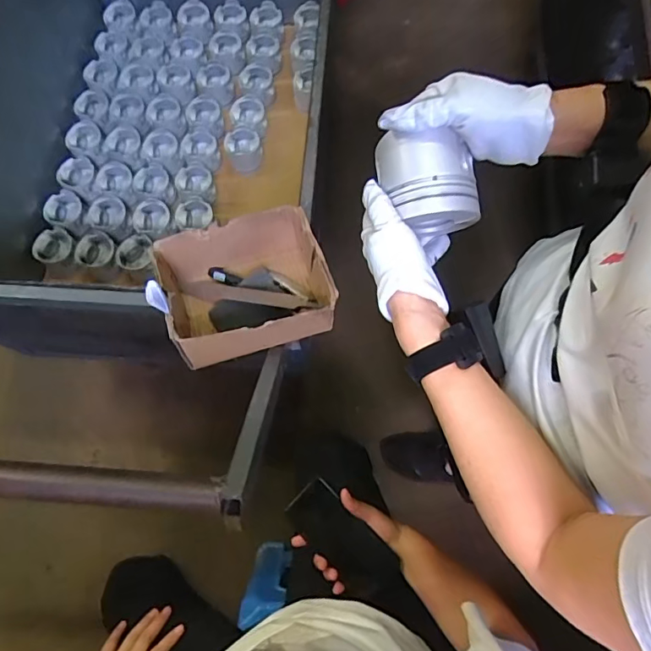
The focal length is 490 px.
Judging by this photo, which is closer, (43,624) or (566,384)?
(566,384)

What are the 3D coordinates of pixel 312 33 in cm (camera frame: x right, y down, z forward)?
(-3.7, -83.5, 140.4)

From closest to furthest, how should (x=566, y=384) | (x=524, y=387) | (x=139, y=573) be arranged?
(x=566, y=384) < (x=524, y=387) < (x=139, y=573)

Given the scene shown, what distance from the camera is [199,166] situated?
1241 mm

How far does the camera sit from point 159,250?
0.64m

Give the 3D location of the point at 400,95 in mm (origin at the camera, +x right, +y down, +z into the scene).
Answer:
(288, -886, 1889)

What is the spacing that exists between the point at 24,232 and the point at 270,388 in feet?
3.02

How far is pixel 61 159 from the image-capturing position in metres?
1.24

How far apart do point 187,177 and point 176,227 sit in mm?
139

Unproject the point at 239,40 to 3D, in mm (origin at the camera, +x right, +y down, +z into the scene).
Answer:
(-244, -812, 1398)

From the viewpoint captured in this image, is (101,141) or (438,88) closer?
(438,88)

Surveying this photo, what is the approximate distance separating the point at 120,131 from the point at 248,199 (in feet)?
1.18

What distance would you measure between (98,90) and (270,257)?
94.1 centimetres

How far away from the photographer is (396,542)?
67.6 cm

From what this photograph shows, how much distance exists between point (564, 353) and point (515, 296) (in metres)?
0.12

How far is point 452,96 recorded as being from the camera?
16.23 inches

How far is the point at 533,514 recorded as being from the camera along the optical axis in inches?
13.11

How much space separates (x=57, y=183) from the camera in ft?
4.02

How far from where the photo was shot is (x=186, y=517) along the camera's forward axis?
1.22 m

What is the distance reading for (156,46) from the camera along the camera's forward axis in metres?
1.36

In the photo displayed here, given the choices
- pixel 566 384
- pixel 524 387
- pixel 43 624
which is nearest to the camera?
pixel 566 384

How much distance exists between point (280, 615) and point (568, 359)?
0.49 m

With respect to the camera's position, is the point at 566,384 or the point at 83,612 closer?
the point at 566,384
